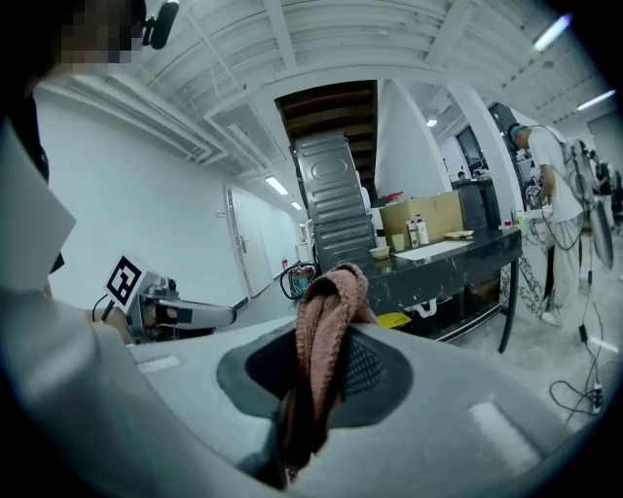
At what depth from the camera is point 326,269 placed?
1283 mm

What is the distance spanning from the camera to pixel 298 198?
423.5 centimetres

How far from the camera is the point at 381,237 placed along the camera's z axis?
69.35 inches

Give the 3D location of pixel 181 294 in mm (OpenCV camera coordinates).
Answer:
(-1429, 525, 1220)

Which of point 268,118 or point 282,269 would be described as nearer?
point 268,118

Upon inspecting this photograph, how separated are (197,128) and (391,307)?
7.765 ft

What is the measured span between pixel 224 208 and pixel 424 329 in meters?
2.947

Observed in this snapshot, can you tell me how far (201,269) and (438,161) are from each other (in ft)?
9.507

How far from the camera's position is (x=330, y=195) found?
124.0 centimetres

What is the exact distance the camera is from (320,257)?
4.203ft

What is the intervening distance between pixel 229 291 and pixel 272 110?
252.7 centimetres

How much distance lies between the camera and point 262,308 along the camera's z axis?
1.973 m

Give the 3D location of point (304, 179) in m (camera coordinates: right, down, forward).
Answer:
(-0.096, -0.591, 1.253)

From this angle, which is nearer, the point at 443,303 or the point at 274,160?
the point at 443,303

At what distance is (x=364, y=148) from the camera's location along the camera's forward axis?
2.021m

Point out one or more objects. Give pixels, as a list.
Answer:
- reddish-brown cloth (329, 316)

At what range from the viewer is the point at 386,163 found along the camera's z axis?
2.029m
